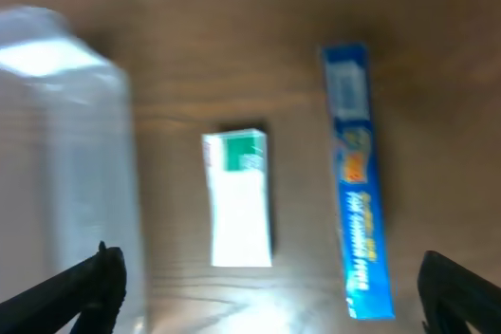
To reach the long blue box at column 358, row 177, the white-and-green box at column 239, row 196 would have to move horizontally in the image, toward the right.
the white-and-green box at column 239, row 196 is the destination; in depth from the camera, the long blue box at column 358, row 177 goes farther
